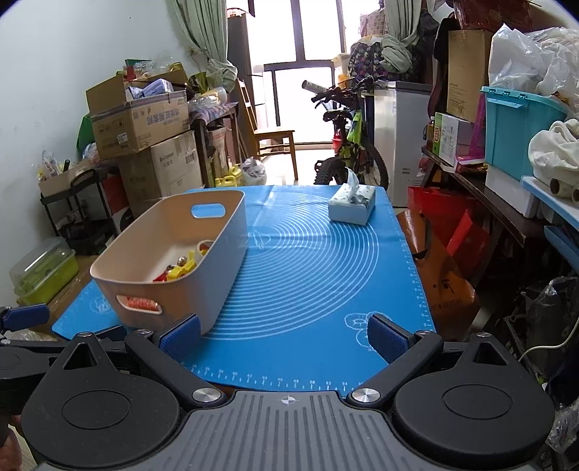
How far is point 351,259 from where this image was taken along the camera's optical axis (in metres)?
0.499

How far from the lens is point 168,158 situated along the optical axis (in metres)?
1.145

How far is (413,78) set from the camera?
166.1 centimetres

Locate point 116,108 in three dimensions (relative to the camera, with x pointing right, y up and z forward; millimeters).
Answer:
(-714, 607, 834)

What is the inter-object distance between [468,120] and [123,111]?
4.643ft

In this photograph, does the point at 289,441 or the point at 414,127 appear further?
the point at 414,127

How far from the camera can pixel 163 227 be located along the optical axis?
53.4 cm

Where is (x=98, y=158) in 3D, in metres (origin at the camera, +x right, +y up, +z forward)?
(-0.942, 0.475, 1.033)

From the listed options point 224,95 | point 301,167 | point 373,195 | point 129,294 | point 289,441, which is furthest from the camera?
point 301,167

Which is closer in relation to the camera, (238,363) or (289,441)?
(289,441)

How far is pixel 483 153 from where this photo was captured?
2.605ft

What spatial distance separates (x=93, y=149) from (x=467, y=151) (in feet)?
5.793

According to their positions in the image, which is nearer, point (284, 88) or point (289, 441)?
point (289, 441)

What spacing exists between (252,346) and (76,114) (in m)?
1.727

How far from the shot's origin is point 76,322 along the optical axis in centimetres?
39.1

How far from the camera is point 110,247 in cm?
37.8

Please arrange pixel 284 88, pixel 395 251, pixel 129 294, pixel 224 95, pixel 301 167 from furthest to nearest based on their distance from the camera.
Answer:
pixel 284 88, pixel 301 167, pixel 224 95, pixel 395 251, pixel 129 294

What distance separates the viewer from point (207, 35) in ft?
4.904

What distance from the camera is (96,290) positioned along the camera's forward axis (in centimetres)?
47.0

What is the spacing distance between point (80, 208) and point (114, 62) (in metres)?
1.266

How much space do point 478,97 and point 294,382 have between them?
44.29 inches

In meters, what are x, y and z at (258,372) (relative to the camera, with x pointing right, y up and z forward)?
(-0.037, -0.147, 0.315)

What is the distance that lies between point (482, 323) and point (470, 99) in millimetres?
872
